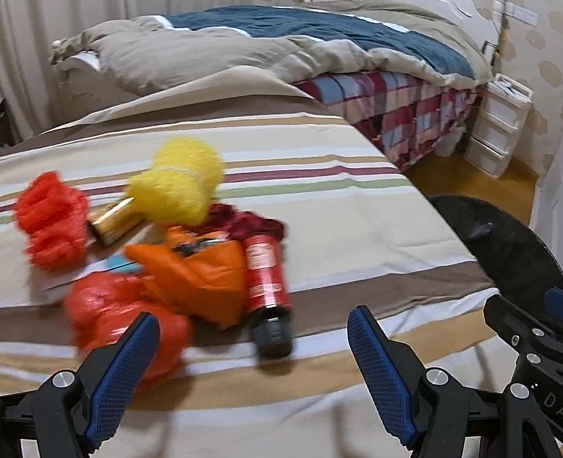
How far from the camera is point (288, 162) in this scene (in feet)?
0.93

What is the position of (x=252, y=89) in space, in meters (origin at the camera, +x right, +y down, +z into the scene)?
(-0.033, -0.171, 0.359)

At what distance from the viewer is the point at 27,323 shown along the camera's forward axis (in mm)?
142

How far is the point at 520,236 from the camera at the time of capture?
364 millimetres

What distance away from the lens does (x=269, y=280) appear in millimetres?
161

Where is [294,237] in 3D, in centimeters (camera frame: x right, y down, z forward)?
(0.9, 0.6, 21.5)

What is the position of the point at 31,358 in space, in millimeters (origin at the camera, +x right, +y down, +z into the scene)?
(-141, 75, 127)

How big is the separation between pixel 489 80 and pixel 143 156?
6.123 feet

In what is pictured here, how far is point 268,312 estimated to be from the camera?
151mm

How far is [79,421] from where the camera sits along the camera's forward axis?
0.06 m

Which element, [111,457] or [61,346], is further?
[61,346]

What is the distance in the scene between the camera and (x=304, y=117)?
1.179 feet

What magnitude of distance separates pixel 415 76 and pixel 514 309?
2.850 ft

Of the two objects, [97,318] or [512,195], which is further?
[512,195]

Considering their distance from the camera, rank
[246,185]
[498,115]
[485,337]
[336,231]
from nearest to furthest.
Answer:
[485,337] < [336,231] < [246,185] < [498,115]

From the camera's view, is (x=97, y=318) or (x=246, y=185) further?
(x=246, y=185)

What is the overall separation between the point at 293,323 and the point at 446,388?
0.10 m

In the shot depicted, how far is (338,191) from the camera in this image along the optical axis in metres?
0.26

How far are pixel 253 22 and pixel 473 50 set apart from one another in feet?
4.13

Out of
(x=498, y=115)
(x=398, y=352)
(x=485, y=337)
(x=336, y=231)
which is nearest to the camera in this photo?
(x=398, y=352)

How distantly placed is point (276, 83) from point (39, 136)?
32.2 cm

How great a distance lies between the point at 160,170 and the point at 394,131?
80.5 centimetres

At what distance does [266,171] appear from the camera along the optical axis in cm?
27.0
